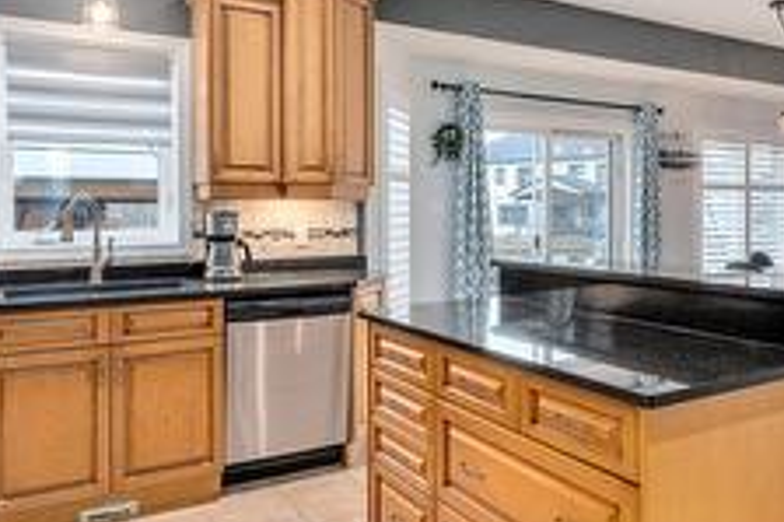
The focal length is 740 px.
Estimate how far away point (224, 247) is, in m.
3.695
